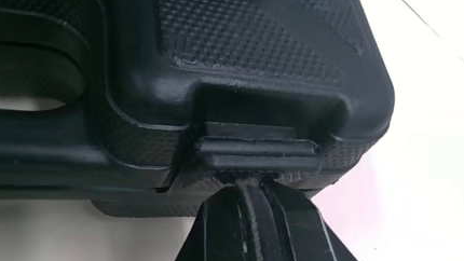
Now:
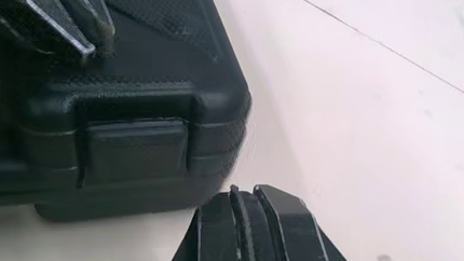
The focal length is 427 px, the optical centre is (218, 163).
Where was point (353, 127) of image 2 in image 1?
[441, 168]
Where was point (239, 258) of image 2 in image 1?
on the gripper
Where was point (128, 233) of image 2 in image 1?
hidden
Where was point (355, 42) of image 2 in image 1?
[449, 61]
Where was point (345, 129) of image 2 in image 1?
[433, 169]
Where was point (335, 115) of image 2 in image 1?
[423, 149]
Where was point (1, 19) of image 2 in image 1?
moved
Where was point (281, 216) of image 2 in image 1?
on the gripper
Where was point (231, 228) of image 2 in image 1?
on the gripper
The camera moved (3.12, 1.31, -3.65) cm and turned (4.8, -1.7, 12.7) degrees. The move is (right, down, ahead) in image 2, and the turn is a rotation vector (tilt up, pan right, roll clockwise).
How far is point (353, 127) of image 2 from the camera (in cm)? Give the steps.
Match in image 1: (441, 168)
Lens distortion: small
Corrected for the turn = (441, 168) rotated by (-4.8, 1.7, -12.7) degrees = (457, 152)
Disparity in x = 457 - 353 = 104 px
Pixels from centre = 457 - 218 = 239 px
Depth = (focal length · move right - pixels from centre · move ahead) / disparity = (427 · 3.12 - 239 · (-3.65)) / 104 = (1332.24 - (-872.35)) / 104 = 2204.59 / 104 = 21.2 cm
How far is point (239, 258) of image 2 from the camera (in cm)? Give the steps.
Match in image 1: it moves with the camera, so can't triangulate
Estimated depth ≈ 6.7 cm
